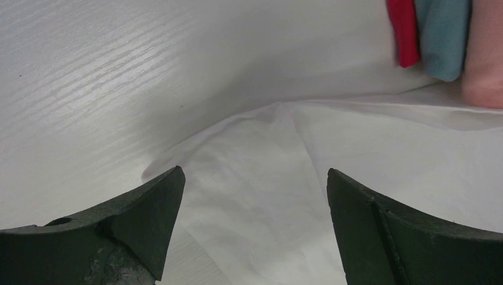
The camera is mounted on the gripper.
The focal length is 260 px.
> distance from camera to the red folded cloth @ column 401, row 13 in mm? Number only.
180
